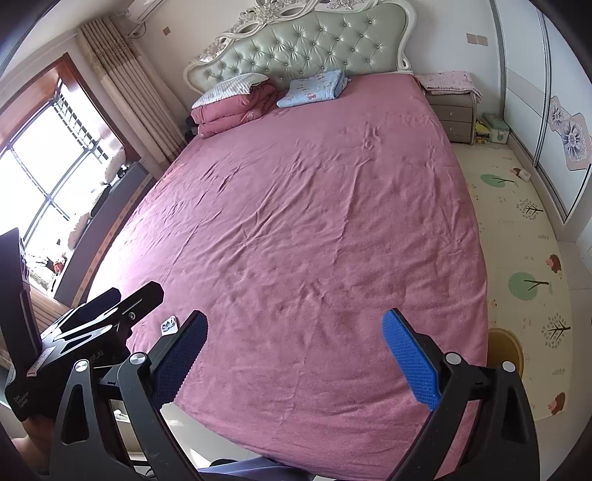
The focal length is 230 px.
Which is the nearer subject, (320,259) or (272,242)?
(320,259)

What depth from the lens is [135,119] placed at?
5.069 ft

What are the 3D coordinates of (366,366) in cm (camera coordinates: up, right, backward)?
(-23.0, 14.1, -38.7)

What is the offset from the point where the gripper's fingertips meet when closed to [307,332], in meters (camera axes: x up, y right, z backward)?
(-0.147, 0.028, -0.347)

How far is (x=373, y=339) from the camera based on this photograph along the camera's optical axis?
1.363 ft

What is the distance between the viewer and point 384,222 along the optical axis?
1.868ft

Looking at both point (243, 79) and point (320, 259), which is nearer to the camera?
point (320, 259)

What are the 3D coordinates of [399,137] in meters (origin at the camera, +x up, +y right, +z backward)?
(0.448, 0.422, -0.762)

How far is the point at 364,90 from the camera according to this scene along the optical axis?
1167 millimetres

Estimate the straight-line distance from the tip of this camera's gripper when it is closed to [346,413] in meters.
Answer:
0.362

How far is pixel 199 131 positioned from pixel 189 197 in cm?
96.0

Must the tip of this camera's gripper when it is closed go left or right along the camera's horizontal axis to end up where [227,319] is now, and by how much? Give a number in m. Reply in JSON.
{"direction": "left", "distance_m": 0.182}

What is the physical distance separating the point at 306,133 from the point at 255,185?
0.408 meters

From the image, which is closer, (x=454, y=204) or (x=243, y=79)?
(x=454, y=204)

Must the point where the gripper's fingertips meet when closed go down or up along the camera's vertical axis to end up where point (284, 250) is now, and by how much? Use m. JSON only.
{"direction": "up", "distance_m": 0.031}

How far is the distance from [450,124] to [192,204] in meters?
1.835

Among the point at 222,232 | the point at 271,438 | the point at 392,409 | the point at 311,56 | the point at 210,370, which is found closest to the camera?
the point at 392,409

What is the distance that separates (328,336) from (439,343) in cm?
23.7

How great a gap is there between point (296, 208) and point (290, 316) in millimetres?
359

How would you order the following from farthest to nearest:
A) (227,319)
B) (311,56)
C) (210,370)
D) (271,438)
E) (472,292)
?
1. (311,56)
2. (227,319)
3. (210,370)
4. (472,292)
5. (271,438)

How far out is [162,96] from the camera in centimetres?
177.8

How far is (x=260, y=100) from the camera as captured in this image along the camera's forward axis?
145.4 centimetres

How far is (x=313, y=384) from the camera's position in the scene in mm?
400

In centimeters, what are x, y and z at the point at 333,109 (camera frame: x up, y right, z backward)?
(80.1, 22.6, -111.5)

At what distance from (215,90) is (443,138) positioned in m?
1.702

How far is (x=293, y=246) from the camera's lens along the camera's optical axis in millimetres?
639

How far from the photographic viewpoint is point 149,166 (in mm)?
1895
